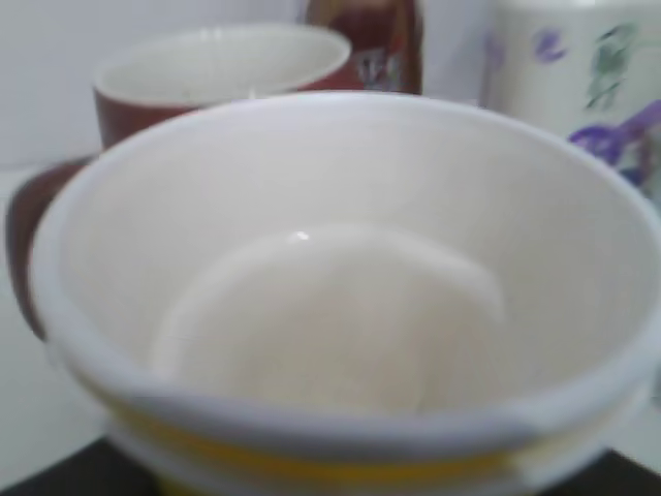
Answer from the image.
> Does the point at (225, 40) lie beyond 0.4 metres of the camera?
no
